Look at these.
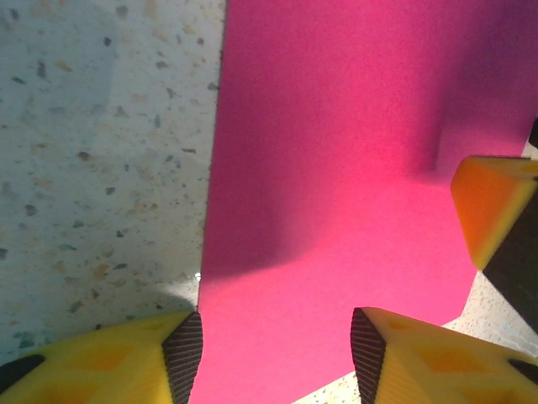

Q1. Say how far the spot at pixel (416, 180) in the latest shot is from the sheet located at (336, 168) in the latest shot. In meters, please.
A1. 0.047 m.

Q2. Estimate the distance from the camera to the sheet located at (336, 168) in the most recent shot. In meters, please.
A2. 0.105 m.

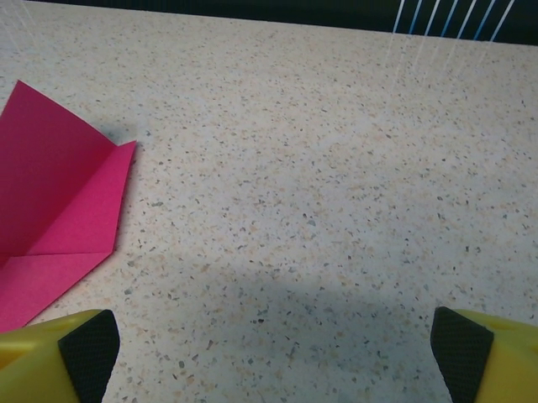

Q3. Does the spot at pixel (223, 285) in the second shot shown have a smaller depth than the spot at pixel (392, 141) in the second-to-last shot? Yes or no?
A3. No.

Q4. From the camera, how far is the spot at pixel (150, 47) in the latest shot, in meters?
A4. 0.351 m.

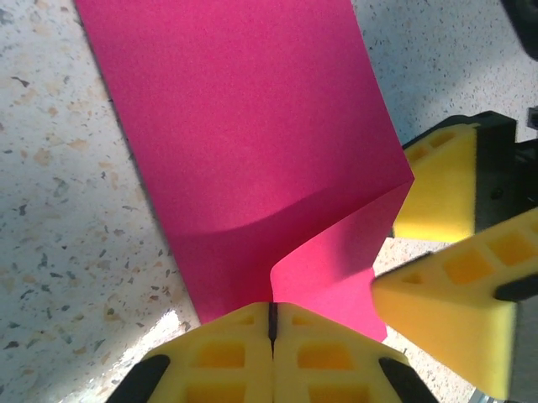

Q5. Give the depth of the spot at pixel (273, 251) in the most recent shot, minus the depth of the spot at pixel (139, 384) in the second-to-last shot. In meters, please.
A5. -0.030 m.

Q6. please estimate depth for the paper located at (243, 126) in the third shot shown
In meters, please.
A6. 0.115 m.

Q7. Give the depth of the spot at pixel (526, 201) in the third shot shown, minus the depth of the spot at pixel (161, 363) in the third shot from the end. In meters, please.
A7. 0.079 m.

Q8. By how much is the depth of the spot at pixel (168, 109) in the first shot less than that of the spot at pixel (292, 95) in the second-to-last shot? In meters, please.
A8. 0.227 m.

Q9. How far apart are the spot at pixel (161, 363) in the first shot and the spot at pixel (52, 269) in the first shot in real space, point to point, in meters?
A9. 0.030 m.

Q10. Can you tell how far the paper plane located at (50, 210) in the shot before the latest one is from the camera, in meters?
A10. 0.207 m.

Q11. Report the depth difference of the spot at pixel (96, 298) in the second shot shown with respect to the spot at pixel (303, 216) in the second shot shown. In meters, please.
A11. -0.035 m.

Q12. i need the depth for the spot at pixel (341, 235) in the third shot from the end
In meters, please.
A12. 0.118 m.

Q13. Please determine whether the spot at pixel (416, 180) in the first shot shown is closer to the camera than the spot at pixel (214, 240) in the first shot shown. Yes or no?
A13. No.

